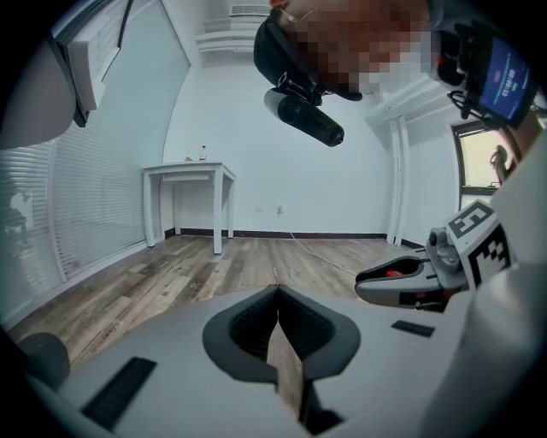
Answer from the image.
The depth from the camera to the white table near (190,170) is 0.87 meters.
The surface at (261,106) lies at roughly 1.31 meters from the camera.
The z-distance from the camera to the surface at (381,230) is 1.80 meters.
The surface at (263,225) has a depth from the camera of 1.56 meters.
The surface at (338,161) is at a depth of 1.55 meters.
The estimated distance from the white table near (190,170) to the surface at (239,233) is 0.89 meters.
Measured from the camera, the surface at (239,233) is 1.53 meters away.
